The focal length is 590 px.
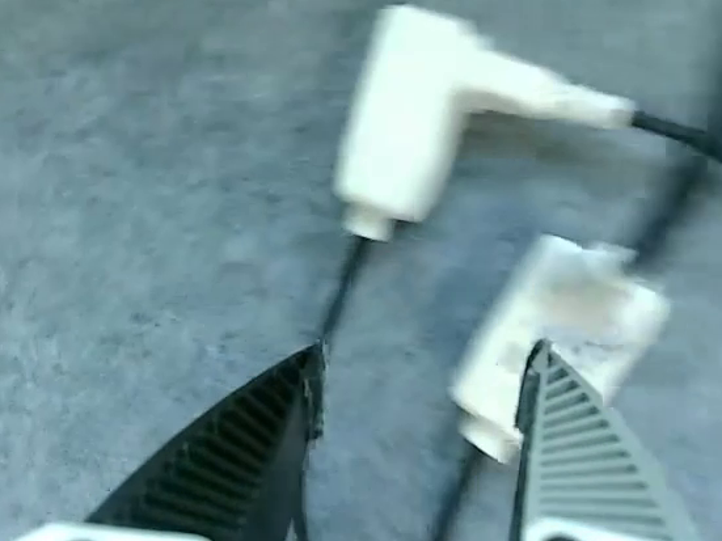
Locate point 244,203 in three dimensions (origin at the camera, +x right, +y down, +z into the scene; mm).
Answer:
(-36, -20, 180)

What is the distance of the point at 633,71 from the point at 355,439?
0.123 m

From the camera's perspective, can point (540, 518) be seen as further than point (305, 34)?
No

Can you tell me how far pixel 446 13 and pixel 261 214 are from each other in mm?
77

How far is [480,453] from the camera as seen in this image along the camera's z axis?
162mm

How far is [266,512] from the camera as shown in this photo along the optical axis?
94 millimetres

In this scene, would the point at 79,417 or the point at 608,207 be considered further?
the point at 79,417

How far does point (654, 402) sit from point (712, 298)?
1.16 inches

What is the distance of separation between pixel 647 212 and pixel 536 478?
9.1 cm

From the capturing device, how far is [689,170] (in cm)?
14.9

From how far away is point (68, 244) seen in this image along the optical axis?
7.75 inches

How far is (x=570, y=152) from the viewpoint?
157 millimetres

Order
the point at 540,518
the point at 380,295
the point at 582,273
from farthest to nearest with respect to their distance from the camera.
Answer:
the point at 380,295 > the point at 582,273 > the point at 540,518

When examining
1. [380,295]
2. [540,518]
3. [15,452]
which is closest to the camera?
[540,518]

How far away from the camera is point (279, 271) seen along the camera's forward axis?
0.582 feet

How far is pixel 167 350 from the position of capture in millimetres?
187

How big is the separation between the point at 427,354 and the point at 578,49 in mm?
90

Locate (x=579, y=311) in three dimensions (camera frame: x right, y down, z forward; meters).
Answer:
(0.052, 0.010, 0.142)

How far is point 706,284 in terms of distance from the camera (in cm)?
14.8

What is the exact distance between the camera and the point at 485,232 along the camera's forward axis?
0.162 meters

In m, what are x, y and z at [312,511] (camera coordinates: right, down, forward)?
(-0.014, 0.072, 0.174)

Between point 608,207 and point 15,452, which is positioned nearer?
point 608,207
